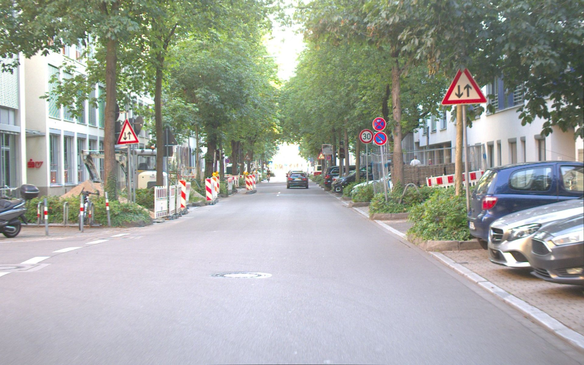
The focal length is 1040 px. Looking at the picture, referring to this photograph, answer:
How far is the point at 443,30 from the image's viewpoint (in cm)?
1800

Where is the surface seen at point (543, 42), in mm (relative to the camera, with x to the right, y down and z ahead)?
(4340, -2317, 17882)

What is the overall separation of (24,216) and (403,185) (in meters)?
16.8

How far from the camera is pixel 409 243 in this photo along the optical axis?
2098 centimetres

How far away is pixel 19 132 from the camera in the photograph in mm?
41611

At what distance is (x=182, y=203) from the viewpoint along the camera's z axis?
35.7 m

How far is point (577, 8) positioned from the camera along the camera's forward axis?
64.9 ft

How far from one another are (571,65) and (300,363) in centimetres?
1284

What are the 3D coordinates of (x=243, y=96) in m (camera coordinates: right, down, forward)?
(-2.55, -4.44, 56.64)

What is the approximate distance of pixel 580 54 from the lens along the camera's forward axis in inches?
776

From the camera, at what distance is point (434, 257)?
1795 cm

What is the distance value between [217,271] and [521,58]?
7.48 metres

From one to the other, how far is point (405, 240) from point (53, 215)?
8844 millimetres

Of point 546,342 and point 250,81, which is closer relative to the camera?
point 546,342

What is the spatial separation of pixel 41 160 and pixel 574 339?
4066cm

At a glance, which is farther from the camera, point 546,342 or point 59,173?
point 59,173

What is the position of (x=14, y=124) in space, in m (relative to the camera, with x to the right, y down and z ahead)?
(-10.80, -2.11, 40.77)

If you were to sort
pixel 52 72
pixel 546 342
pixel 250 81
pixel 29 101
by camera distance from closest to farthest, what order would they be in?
1. pixel 546 342
2. pixel 29 101
3. pixel 52 72
4. pixel 250 81

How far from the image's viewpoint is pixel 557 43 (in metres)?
18.3

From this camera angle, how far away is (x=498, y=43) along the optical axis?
20.7m

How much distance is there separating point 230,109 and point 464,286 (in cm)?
4550

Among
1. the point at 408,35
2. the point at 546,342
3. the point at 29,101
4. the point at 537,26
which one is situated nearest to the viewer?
the point at 546,342

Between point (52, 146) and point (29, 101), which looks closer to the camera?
point (29, 101)
